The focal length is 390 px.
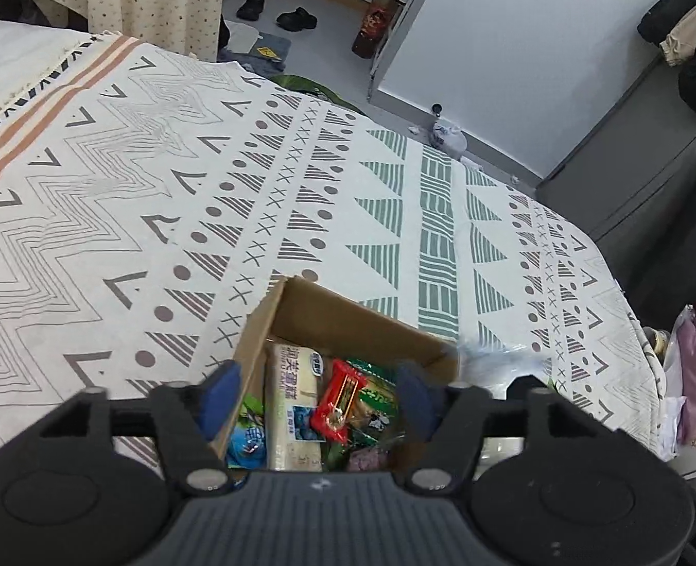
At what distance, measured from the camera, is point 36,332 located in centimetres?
24.8

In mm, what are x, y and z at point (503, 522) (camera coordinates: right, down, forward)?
(25, 38, 48)

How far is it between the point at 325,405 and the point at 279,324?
7.9 cm

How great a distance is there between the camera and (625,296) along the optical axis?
0.702 metres

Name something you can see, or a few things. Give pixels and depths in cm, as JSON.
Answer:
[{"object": "red snack packet", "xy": [340, 393], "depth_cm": 28.5}, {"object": "cardboard box", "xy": [350, 314], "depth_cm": 28.4}, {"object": "bed", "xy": [170, 200], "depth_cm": 37.4}]

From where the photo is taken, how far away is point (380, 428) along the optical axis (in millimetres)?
295

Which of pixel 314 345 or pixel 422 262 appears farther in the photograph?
pixel 422 262

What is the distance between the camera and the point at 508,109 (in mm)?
1375

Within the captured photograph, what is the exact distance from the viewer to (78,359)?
256 millimetres

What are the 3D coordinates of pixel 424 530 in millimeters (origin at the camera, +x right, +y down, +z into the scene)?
(12, 38, 49)

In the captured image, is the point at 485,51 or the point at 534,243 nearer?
the point at 534,243

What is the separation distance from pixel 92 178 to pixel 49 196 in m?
0.055

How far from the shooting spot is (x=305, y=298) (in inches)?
11.00

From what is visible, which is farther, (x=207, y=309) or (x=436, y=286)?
(x=436, y=286)

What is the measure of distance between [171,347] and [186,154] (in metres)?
0.248

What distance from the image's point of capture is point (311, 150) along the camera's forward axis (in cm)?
50.3

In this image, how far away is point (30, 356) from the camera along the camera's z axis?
9.27 inches

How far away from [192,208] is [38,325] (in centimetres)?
20.2
